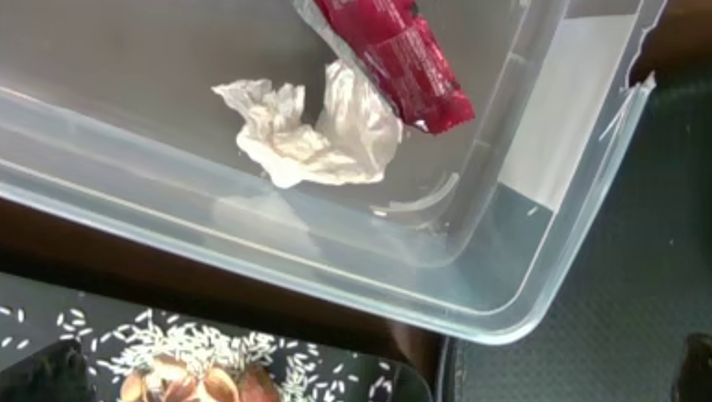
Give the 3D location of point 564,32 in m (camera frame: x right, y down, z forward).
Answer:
(0.100, -0.080, 0.276)

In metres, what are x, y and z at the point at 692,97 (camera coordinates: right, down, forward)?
(0.184, -0.056, 0.313)

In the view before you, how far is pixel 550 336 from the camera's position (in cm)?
33.7

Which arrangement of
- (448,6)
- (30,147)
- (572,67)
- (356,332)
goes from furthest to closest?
(356,332) > (448,6) > (30,147) > (572,67)

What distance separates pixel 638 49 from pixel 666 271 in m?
0.174

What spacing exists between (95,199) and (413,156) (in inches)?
5.90

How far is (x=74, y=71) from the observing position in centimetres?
28.9

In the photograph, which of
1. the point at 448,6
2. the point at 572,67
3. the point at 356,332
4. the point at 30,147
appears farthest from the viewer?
the point at 356,332

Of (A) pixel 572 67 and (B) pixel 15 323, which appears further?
(B) pixel 15 323

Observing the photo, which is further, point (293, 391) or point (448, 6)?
point (293, 391)

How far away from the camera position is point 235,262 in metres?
0.241

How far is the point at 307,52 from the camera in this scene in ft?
0.964

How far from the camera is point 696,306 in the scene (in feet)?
1.115

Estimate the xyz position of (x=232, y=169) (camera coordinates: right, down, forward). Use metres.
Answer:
(-0.061, -0.016, 0.303)

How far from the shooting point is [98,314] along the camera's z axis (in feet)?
1.027

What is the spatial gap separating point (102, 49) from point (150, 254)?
0.104 meters

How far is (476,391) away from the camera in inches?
13.43

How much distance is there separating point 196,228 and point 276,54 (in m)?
0.095

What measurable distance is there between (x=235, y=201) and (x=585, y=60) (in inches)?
6.85

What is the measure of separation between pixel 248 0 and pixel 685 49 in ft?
0.763

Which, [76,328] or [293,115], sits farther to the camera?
[76,328]

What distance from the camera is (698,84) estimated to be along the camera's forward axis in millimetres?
312

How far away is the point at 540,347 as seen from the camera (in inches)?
13.32
